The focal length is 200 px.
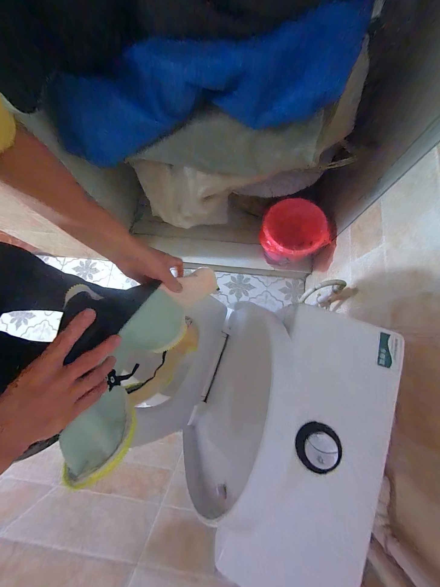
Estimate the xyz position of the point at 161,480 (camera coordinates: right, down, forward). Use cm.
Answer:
(-17.9, 57.5, 62.6)

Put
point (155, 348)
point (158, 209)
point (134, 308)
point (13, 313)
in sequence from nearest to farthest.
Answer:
1. point (134, 308)
2. point (155, 348)
3. point (13, 313)
4. point (158, 209)

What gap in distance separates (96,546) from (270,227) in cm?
108.4

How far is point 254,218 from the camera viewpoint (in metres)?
1.034

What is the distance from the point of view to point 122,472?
2.045ft

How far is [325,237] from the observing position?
825 millimetres

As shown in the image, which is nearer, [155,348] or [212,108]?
[155,348]

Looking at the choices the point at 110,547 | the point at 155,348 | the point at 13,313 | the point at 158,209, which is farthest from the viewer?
the point at 158,209

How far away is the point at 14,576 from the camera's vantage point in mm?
347

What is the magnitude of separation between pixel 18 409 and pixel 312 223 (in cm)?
95.3

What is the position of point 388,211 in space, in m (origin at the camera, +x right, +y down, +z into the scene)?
(0.449, -0.219, 0.542)

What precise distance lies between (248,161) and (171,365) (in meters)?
0.603

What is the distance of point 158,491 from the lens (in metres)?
0.585

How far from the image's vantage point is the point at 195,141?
55.4 cm

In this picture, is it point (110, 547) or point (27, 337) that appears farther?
point (27, 337)

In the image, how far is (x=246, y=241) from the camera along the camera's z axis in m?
1.090

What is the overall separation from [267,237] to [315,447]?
26.43 inches

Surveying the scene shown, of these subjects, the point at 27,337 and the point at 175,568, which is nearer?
the point at 175,568

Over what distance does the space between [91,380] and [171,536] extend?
494 mm

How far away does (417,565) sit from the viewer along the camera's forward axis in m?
0.340

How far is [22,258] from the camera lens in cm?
53.3

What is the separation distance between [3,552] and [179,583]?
1.096 feet

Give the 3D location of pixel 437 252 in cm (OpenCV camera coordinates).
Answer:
(41.7, -7.9, 38.9)
